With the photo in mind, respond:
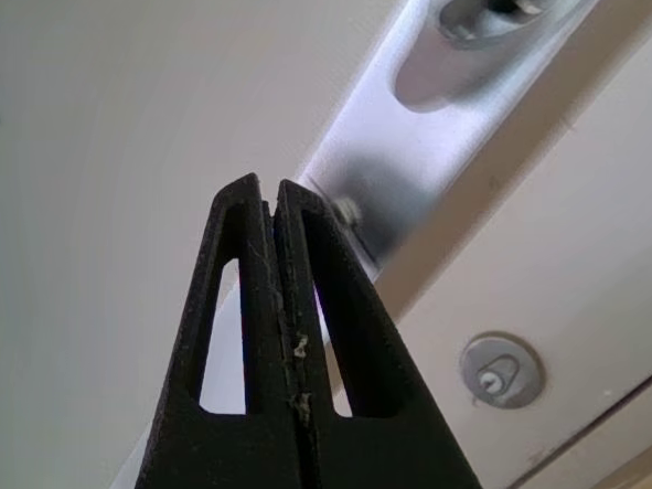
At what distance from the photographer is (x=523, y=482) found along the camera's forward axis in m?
0.43

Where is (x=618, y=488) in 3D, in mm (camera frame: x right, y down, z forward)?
(103, 88, 280)

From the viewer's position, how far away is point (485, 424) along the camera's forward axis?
422 mm

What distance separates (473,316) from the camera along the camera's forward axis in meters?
0.41

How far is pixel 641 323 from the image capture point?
1.225 ft

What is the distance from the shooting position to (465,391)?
0.42m

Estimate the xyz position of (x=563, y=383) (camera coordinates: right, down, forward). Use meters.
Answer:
(0.120, 0.072, 0.398)

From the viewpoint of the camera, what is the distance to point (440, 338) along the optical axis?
42.0cm

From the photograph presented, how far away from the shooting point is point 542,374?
0.40m

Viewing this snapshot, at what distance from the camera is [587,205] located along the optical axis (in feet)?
1.20

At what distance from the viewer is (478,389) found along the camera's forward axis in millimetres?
416

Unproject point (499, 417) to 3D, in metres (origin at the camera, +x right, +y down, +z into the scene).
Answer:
(0.093, 0.095, 0.417)
